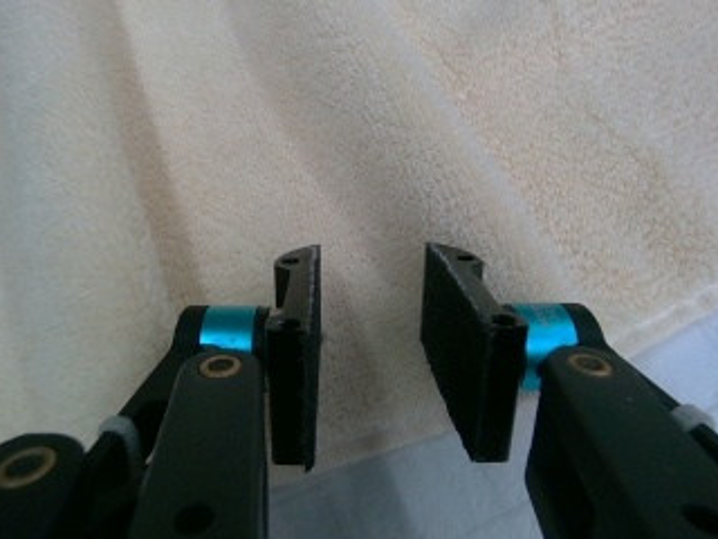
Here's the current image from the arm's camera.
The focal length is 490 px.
What's the range from the camera to the point at <496, 421>? Answer in inches. Return JSON. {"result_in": 2.9}
what is distance between the towel @ <72, 169> and the point at <413, 227>
Answer in inches. Return JSON. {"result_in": 3.7}
Check if the point at <351, 367> is closer to camera than the point at <39, 28>. Return JSON. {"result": true}
